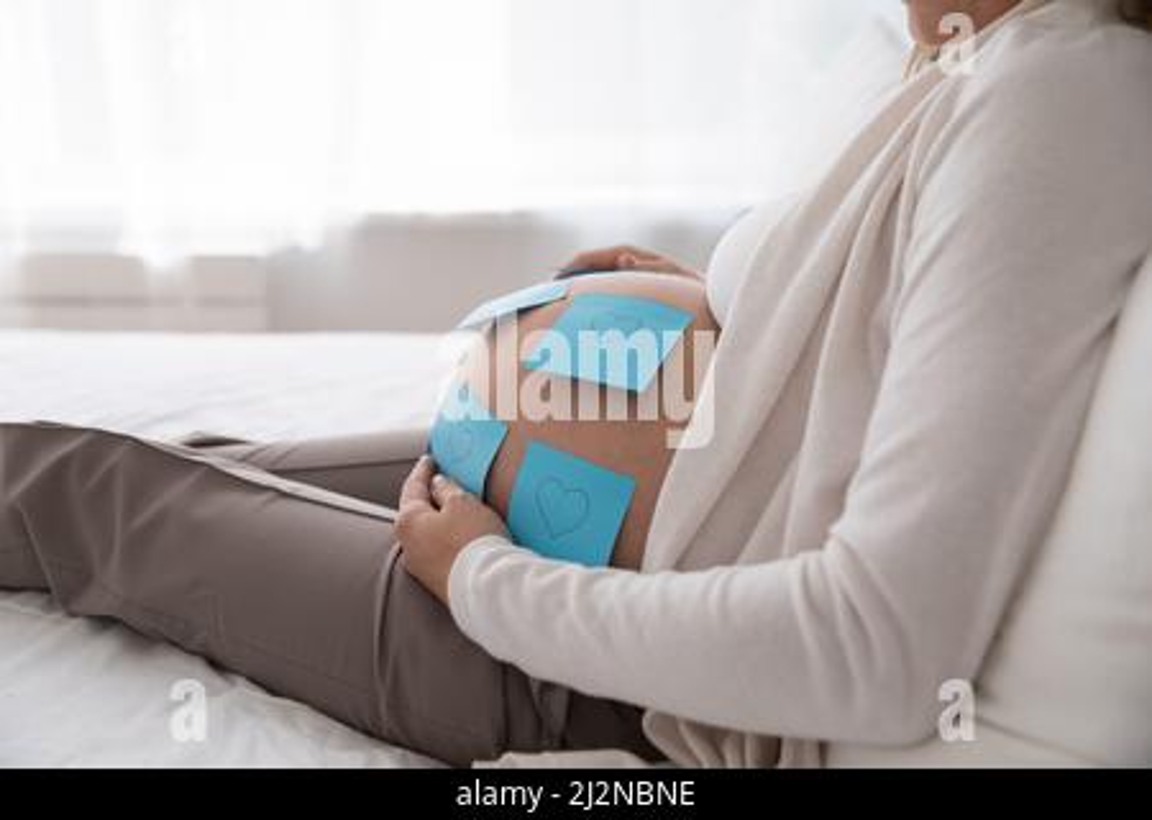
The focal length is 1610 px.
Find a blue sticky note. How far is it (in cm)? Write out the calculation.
Pixel: (610, 339)
Endpoints: (526, 357), (689, 324)
Apparent span = sqrt((689 - 526)^2 + (357 - 324)^2) = 166 px
Actual span: about 8.6 cm
Distance from the camera = focal length * actual span / apparent span = 1610 * 8.6 / 166 = 83.4 cm
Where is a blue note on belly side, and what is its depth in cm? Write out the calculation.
Pixel: (567, 506)
Endpoints: (518, 477), (618, 534)
Apparent span = sqrt((618 - 518)^2 + (534 - 477)^2) = 115 px
Actual span: about 5.6 cm
Distance from the camera = focal length * actual span / apparent span = 1610 * 5.6 / 115 = 78.4 cm
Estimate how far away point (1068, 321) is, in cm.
65.6
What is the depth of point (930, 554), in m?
0.64
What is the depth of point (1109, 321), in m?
0.67
